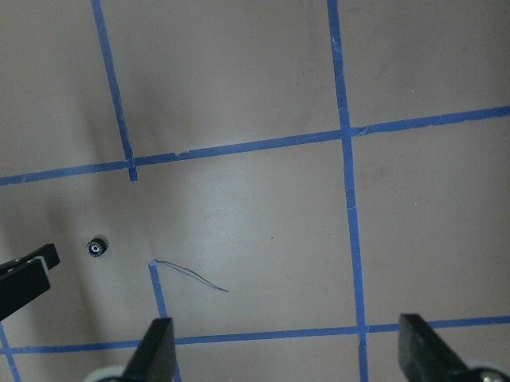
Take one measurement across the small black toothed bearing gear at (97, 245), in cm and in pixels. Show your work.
True span ≈ 2.4 cm
Edge pixels: (89, 254), (103, 240)
Span in the image = sqrt((103 - 89)^2 + (254 - 240)^2) = 20 px
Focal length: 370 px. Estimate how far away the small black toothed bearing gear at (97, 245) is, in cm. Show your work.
Distance = focal length * true span / span in the image = 370 * 2.4 / 20 = 44.4 cm
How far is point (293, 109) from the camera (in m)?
0.398
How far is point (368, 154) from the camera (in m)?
0.402
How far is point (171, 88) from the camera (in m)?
0.406
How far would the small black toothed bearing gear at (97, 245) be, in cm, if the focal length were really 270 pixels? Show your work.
Distance = focal length * true span / span in the image = 270 * 2.4 / 20 = 32.4 cm
